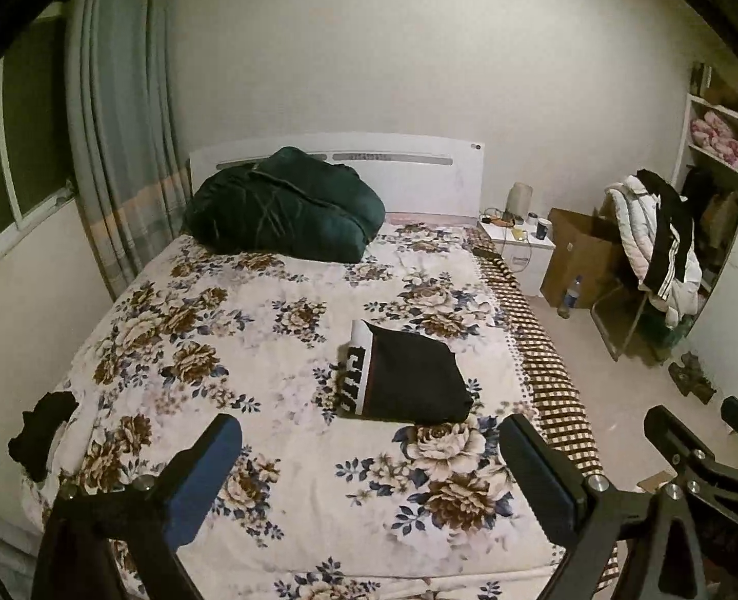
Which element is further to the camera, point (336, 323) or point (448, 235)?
point (448, 235)

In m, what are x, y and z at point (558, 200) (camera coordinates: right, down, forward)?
(1.342, -0.734, 1.878)

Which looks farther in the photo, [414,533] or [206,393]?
[206,393]

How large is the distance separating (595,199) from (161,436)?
279.8 centimetres

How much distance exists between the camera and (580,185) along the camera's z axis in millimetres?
1793

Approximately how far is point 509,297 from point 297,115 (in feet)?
4.979

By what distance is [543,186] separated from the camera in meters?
1.819

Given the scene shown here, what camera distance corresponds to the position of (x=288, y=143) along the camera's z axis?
167.0 cm

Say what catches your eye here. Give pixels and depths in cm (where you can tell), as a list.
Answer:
- dark green quilt [284, 206]: 133.2 cm
- floral bedspread [264, 334]: 96.9 cm
- white lettered band [356, 370]

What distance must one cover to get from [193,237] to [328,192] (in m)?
0.797

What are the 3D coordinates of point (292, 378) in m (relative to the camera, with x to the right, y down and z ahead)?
(-0.212, 0.215, 0.834)

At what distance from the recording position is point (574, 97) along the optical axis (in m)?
1.428

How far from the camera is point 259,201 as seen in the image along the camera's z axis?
4.267ft

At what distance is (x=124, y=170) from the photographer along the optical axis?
1156 mm

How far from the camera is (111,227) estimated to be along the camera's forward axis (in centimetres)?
112.8

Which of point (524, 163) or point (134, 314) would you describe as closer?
point (134, 314)

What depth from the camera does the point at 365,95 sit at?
154.5 centimetres

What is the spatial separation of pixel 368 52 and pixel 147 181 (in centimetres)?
144.4
